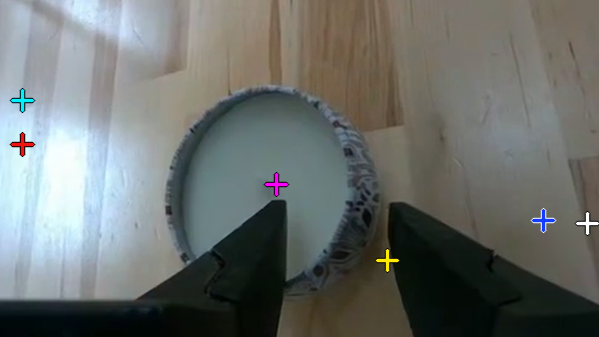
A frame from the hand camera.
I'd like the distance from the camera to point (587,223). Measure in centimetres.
10.5
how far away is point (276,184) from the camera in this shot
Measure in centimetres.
11.3
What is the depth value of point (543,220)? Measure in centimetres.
10.9
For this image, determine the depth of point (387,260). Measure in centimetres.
12.5
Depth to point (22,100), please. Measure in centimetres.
22.5
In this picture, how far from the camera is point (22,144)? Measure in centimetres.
21.5
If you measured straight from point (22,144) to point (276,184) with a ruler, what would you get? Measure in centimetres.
17.5
